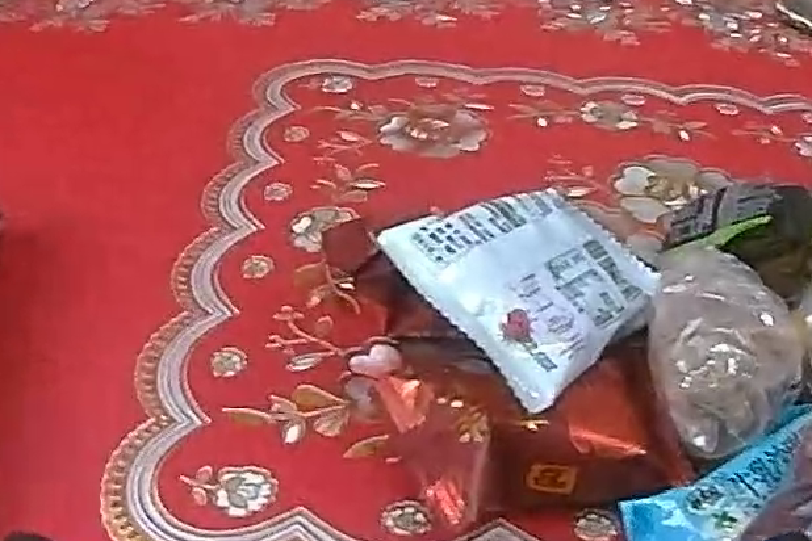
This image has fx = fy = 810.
**Question:** What depth would a depth sensor at the camera report for the white packet located at (528, 276)? Give it in centimetres.
**Answer:** Seen from the camera, the white packet located at (528, 276) lies at a depth of 20.9 cm.

**Question:** How wide is the white packet located at (528, 276), so I know how far to open the claw? Give it in centimetres.
**Answer:** The width of the white packet located at (528, 276) is 5.4 cm.

